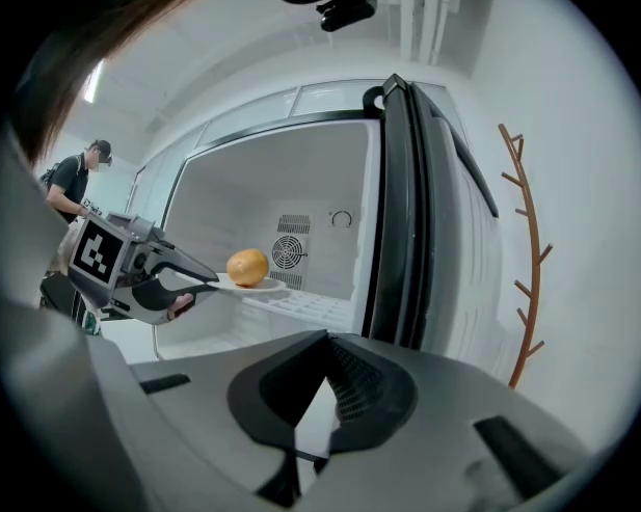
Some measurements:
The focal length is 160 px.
Depth estimate for the spot at 402,215, please. No need to be exact.
4 in
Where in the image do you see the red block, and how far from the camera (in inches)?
This photo doesn't show any red block.
From the camera, how far is the spot at 197,237? No need to be exact.
12 in
What is the depth value of the food? No need to be exact.
9 in
